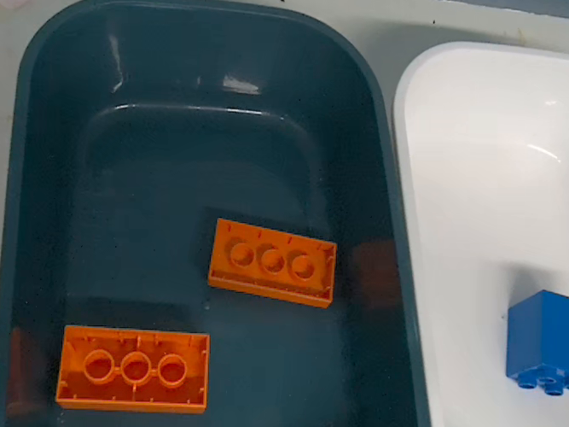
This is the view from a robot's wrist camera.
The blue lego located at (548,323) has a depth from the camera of 29 cm.
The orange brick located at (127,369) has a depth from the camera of 26 cm.
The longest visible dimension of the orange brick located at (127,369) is 6 cm.
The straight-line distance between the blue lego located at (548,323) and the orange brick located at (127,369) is 21 cm.
